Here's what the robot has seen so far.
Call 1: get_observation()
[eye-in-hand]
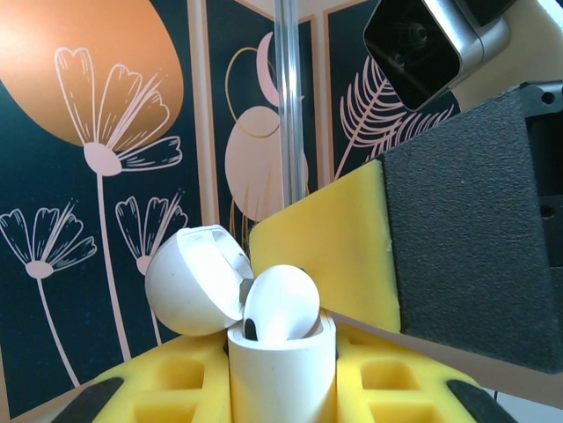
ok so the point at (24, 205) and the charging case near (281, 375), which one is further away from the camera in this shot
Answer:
The point at (24, 205)
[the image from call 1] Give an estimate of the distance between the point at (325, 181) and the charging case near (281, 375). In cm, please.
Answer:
75.1cm
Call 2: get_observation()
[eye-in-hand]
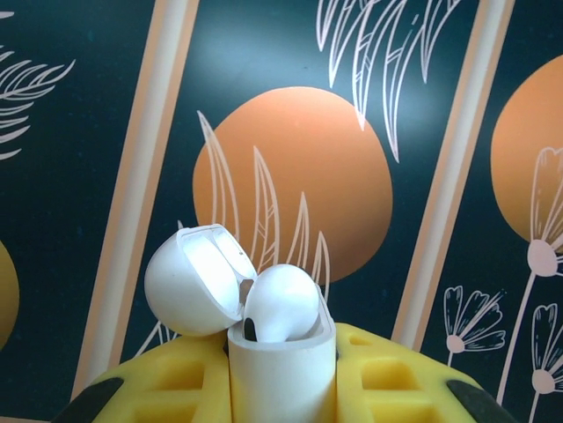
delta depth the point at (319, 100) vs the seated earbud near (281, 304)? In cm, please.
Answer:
32.1cm
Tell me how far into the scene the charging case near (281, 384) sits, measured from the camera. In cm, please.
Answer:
6.1cm
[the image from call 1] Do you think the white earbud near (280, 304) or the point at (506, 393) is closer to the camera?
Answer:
The white earbud near (280, 304)
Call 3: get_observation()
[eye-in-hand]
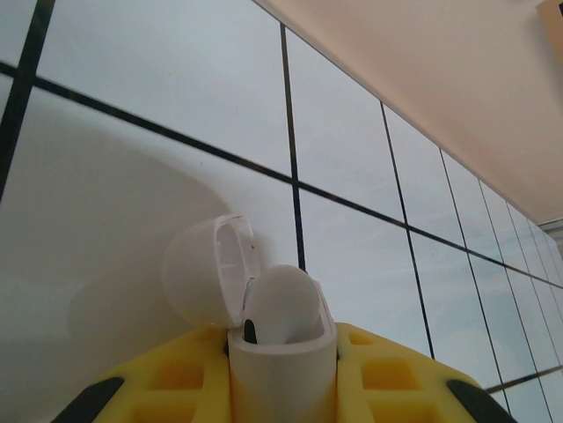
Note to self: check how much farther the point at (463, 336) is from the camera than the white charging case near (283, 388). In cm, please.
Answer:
16.5cm
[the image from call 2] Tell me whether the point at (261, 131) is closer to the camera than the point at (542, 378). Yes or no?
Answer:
Yes
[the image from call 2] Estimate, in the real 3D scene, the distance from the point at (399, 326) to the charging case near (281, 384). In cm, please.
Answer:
41.1cm
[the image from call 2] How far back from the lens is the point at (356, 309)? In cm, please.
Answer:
41.7cm
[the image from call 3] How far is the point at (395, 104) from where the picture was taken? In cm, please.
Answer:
31.1cm
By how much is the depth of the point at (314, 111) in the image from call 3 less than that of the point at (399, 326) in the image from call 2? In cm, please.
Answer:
24.3cm
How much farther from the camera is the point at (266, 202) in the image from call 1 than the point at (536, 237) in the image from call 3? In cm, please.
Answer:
26.1cm
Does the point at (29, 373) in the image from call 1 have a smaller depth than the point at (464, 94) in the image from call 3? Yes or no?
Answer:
No
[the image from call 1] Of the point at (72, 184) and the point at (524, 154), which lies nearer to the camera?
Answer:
The point at (524, 154)
